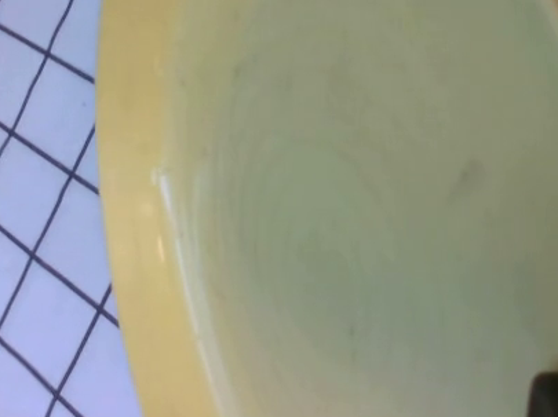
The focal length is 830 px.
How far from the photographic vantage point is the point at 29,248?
381 mm

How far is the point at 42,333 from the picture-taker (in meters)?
0.370

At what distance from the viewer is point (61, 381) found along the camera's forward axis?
0.360m

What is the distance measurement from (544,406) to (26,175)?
0.325 meters

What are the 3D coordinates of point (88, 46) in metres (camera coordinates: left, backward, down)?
(0.087, -0.382, -0.074)

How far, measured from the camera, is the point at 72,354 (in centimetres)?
36.0

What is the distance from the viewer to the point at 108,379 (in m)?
0.348

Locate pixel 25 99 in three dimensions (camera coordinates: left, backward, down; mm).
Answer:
(121, -400, -52)

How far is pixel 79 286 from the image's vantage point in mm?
362

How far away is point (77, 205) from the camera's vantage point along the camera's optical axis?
37.0 centimetres

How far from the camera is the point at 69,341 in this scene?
361mm

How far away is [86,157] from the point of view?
0.372 metres

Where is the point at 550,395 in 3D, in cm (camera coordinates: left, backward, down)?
(-3.4, -10.6, 2.4)
